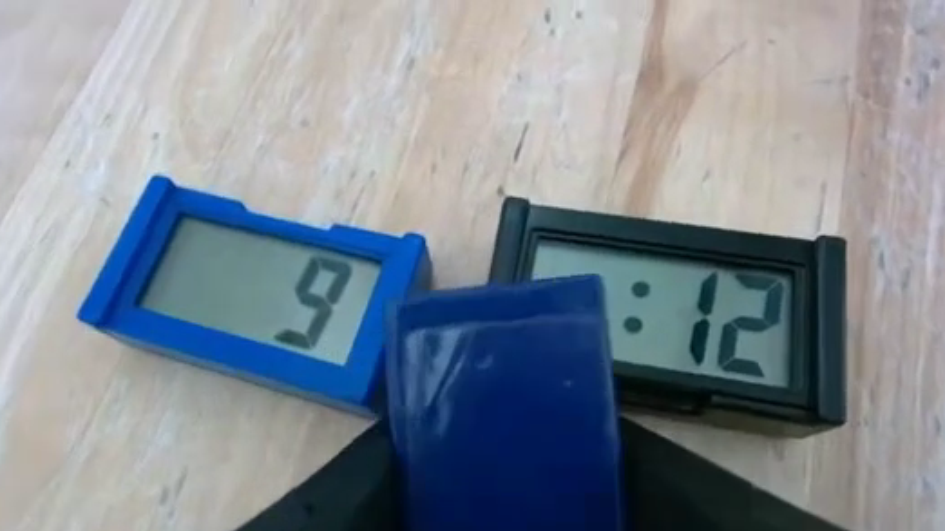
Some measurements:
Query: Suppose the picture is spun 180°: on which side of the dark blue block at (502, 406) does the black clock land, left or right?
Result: Left
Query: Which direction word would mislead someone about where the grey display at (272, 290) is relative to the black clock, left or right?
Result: Right
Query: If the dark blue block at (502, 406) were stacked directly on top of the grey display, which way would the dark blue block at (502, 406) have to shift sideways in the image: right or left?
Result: Left
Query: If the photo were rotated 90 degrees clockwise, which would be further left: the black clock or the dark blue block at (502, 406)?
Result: The dark blue block
